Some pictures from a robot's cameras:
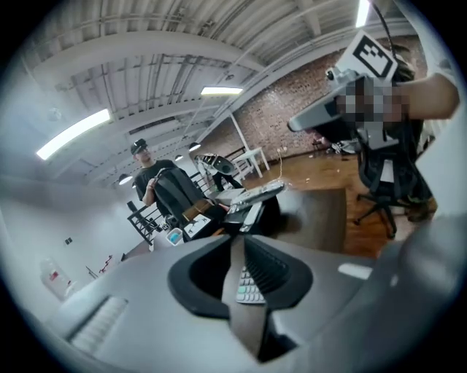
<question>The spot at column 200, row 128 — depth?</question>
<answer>Looking through the camera, the spot at column 200, row 128 is about 4.40 m away.</answer>
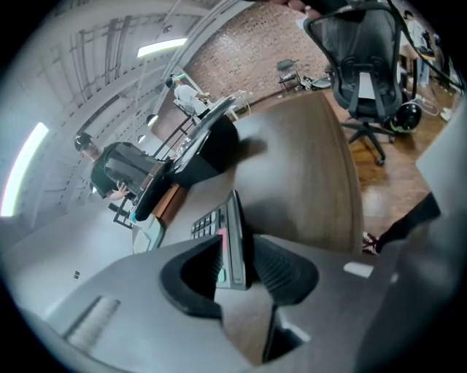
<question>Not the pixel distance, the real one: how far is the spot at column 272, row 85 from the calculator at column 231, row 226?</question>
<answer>The calculator at column 231, row 226 lies at a distance from the spot at column 272, row 85 of about 3.61 m.</answer>
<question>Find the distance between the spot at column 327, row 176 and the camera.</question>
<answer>Measured from the camera, the spot at column 327, row 176 is 0.13 m away.</answer>
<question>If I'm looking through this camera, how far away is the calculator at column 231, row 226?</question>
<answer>Seen from the camera, the calculator at column 231, row 226 lies at a depth of 0.13 m.</answer>
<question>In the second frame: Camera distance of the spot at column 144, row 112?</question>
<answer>The distance from the camera to the spot at column 144, row 112 is 3.78 m.</answer>
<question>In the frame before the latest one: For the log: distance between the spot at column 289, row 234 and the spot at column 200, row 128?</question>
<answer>A string stretched from the spot at column 289, row 234 to the spot at column 200, row 128 would measure 5.08 m.</answer>
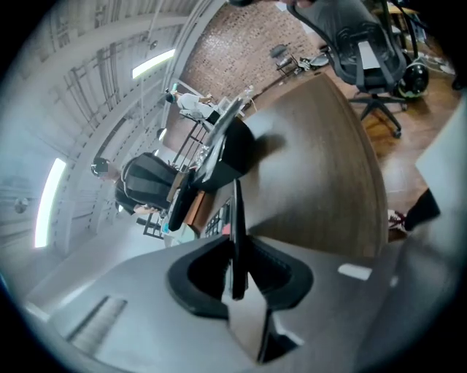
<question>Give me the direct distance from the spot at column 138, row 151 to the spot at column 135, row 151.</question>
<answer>The Euclidean distance from the spot at column 138, row 151 to the spot at column 135, row 151 measures 0.25 m.</answer>
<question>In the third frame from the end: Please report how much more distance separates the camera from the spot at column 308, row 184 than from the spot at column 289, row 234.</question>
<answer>Along the optical axis, the spot at column 308, row 184 is offset behind the spot at column 289, row 234 by 1.48 m.</answer>
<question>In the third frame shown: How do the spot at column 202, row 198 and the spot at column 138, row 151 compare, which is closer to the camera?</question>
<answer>Between the spot at column 138, row 151 and the spot at column 202, row 198, the nearer to the camera turns out to be the spot at column 202, row 198.</answer>
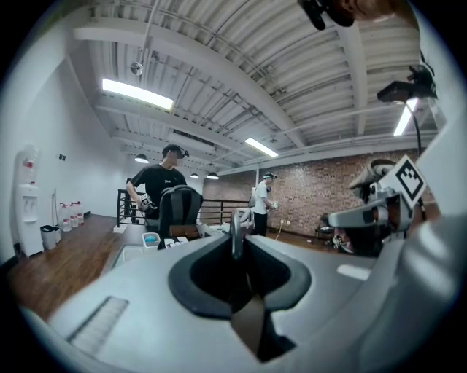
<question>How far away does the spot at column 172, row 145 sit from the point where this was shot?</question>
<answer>In this image, the depth of the spot at column 172, row 145 is roughly 1.01 m.</answer>
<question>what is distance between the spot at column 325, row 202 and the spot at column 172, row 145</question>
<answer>Straight-line distance, the spot at column 325, row 202 to the spot at column 172, row 145: 3.69 m.</answer>
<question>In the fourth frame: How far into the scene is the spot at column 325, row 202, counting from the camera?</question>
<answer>Along the camera's viewing axis, the spot at column 325, row 202 is 2.58 m out.</answer>
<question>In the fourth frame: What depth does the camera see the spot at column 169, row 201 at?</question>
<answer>The distance between the lens and the spot at column 169, row 201 is 0.63 m.</answer>
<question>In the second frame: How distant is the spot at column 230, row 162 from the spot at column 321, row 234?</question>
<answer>The distance from the spot at column 321, row 234 to the spot at column 230, row 162 is 0.26 m.</answer>
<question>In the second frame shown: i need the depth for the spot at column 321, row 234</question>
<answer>The spot at column 321, row 234 has a depth from the camera of 0.10 m.</answer>
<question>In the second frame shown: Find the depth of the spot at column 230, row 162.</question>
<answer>Looking through the camera, the spot at column 230, row 162 is about 0.30 m away.</answer>
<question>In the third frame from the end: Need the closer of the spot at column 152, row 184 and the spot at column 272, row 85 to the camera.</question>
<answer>Between the spot at column 272, row 85 and the spot at column 152, row 184, the nearer to the camera turns out to be the spot at column 152, row 184.</answer>
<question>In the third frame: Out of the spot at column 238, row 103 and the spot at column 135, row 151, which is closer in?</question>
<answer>Comparing the spot at column 238, row 103 with the spot at column 135, row 151, the nearer to the camera is the spot at column 238, row 103.</answer>
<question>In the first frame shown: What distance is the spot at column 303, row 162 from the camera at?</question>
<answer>Along the camera's viewing axis, the spot at column 303, row 162 is 2.70 m out.</answer>
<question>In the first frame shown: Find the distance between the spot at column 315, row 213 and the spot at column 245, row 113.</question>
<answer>A straight line from the spot at column 315, row 213 to the spot at column 245, row 113 would be 4.00 m long.</answer>
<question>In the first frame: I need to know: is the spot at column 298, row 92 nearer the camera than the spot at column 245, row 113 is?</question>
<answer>yep</answer>
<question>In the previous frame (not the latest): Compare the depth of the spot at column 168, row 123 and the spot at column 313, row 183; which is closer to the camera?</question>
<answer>Between the spot at column 313, row 183 and the spot at column 168, row 123, the nearer to the camera turns out to be the spot at column 313, row 183.</answer>
